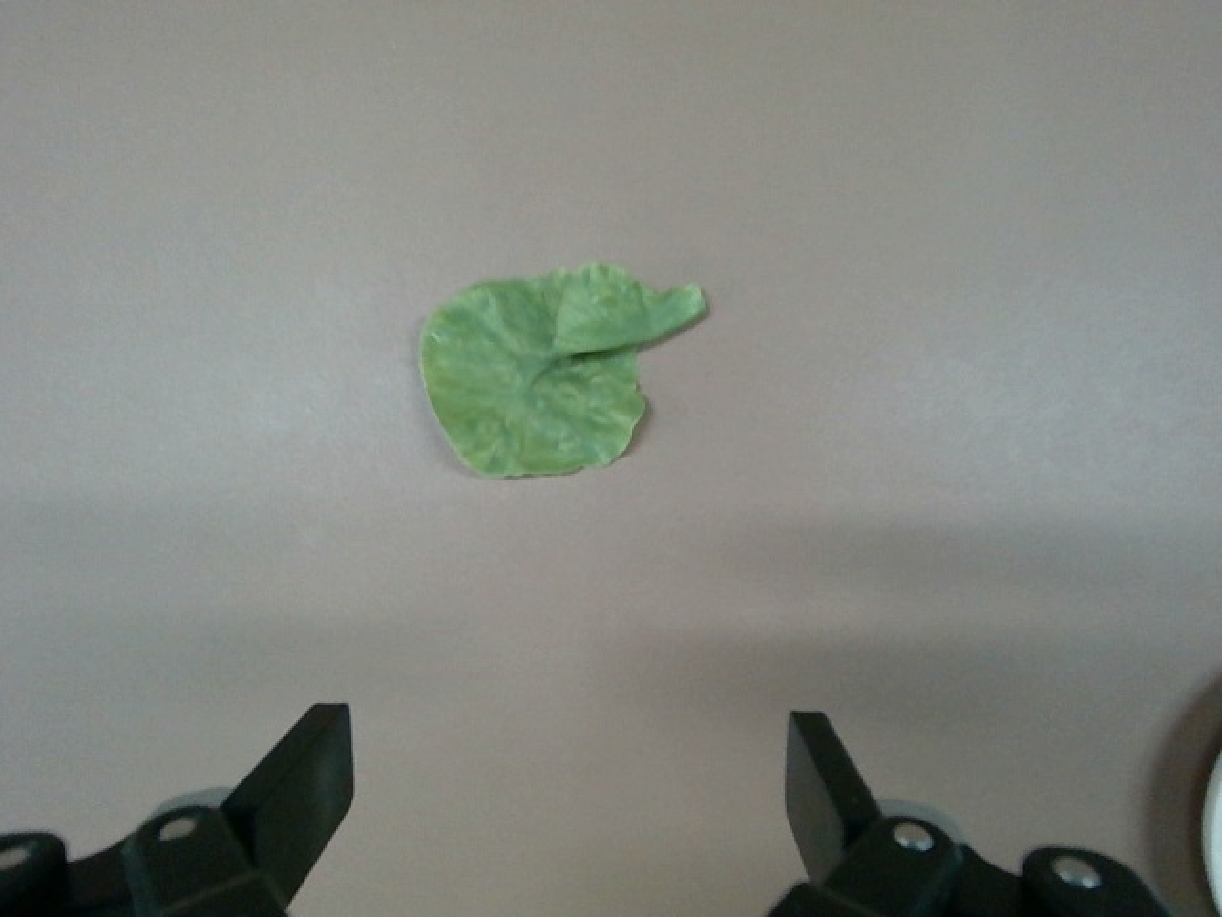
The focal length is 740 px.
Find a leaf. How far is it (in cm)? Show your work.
Location: (545, 373)
Endpoints: (553, 274), (585, 469)
Size in pixels = sqrt((585 - 553)^2 + (469 - 274)^2) = 198 px
Real size: about 10.0 cm
Depth = focal length * real size / size in pixels = 740 * 10.0 / 198 = 37.4 cm
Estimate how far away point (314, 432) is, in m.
0.382
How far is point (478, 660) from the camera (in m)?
0.382
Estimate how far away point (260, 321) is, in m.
0.382
